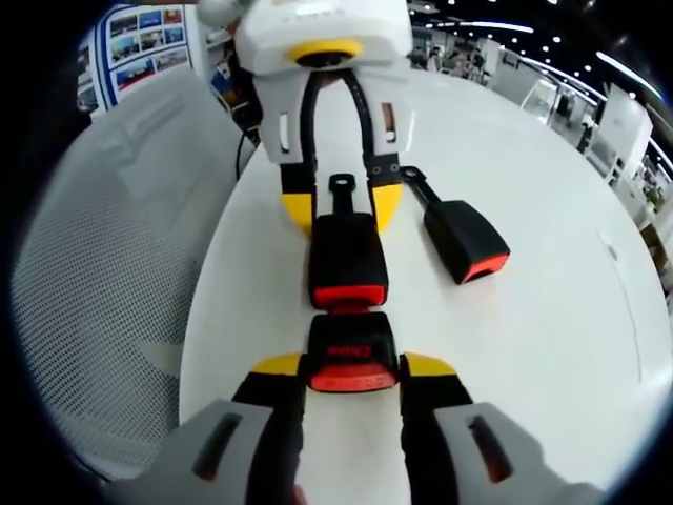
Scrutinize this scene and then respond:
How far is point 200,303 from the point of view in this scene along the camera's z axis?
0.152 meters

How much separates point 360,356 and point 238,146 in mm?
314

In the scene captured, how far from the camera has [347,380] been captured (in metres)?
0.100

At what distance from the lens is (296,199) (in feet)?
0.494

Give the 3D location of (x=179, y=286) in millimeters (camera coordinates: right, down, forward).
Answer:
(-159, 28, 172)

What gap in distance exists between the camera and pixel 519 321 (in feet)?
0.433

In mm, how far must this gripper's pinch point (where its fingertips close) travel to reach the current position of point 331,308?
34

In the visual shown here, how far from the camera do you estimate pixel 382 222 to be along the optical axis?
6.44 inches

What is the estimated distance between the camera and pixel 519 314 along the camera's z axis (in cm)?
13.5

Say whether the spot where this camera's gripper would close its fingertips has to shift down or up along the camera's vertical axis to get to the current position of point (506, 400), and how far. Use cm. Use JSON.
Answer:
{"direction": "down", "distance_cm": 3.8}

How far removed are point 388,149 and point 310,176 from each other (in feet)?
0.177

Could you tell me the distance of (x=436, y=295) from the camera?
0.152 m

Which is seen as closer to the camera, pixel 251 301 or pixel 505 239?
pixel 251 301

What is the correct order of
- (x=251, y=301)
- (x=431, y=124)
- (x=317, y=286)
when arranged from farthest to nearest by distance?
(x=431, y=124) → (x=251, y=301) → (x=317, y=286)

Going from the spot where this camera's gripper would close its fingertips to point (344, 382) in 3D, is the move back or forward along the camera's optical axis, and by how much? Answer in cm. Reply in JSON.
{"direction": "back", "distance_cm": 2.5}

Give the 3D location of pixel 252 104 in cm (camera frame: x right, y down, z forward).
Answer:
(-5.6, -9.6, 10.6)

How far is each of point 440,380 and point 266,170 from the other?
274 mm

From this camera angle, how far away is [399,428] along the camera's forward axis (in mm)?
101

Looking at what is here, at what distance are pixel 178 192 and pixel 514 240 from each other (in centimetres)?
35.7

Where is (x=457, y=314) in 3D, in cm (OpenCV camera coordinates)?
(8.3, 4.0, 14.2)

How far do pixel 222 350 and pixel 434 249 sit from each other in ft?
0.601

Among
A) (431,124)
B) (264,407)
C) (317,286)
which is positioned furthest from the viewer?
(431,124)

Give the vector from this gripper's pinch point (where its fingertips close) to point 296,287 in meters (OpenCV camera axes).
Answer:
(-0.039, -0.040, 0.035)

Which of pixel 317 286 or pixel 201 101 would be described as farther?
pixel 201 101

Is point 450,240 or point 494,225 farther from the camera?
point 494,225

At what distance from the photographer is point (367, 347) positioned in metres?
0.110

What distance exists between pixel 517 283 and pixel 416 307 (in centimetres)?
10.3
